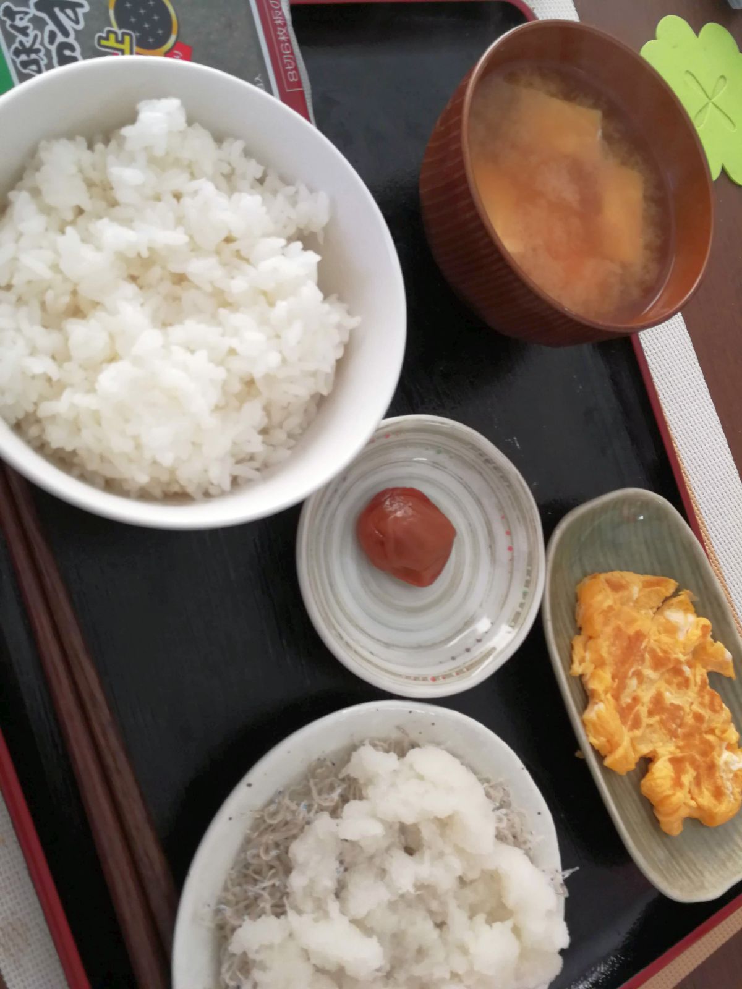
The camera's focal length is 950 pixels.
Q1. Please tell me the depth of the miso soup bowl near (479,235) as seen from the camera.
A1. 0.30 m.

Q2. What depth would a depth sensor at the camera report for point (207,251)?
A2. Depth: 0.27 m.

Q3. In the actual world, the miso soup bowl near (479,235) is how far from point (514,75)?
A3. About 0.07 m, straight-line.

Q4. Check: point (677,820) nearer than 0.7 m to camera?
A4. Yes

